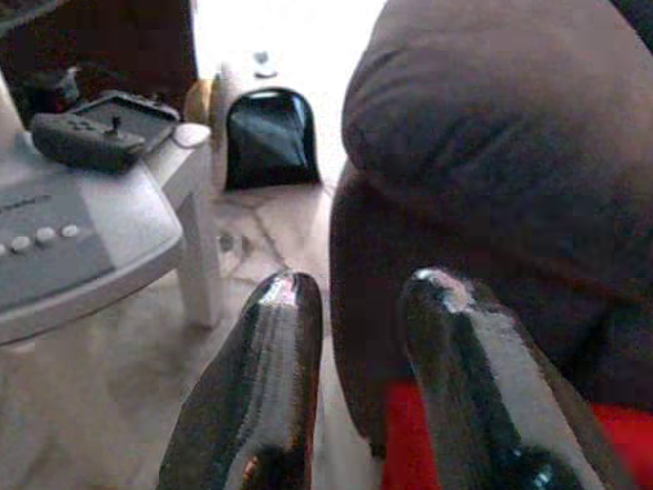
Comparing the surface at x=485, y=95 and the dark controller near x=106, y=135, the smaller distance from the camera belongs to the surface at x=485, y=95.
From where the picture was taken, the surface at x=263, y=335 is about 73 mm away.
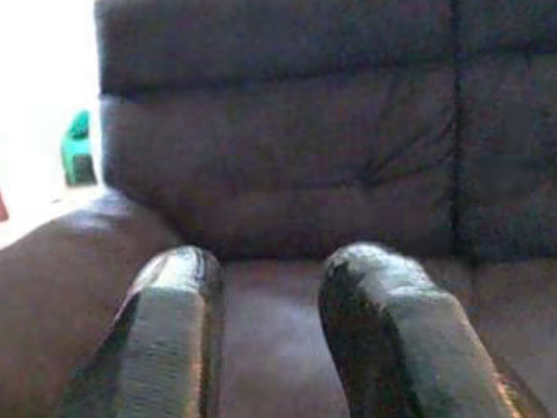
Comparing the surface at x=472, y=141 and the surface at x=117, y=156, the smaller distance from the camera belongs to the surface at x=472, y=141.
From where the picture was taken, the surface at x=106, y=54 is about 1211 mm away.
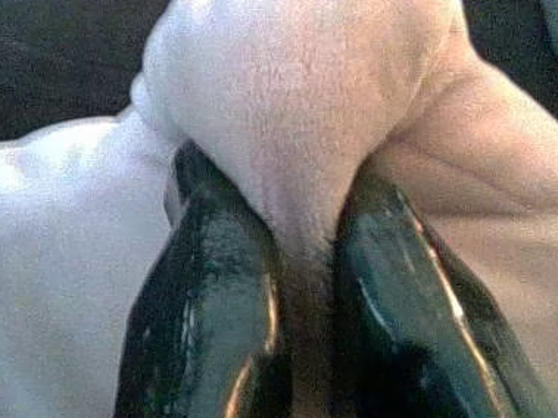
Comparing the pink pillow near x=289, y=94 and the surface at x=461, y=144, the smaller distance from the camera belongs to the pink pillow near x=289, y=94.
From where the picture was taken, the surface at x=511, y=180 is about 104 mm away.
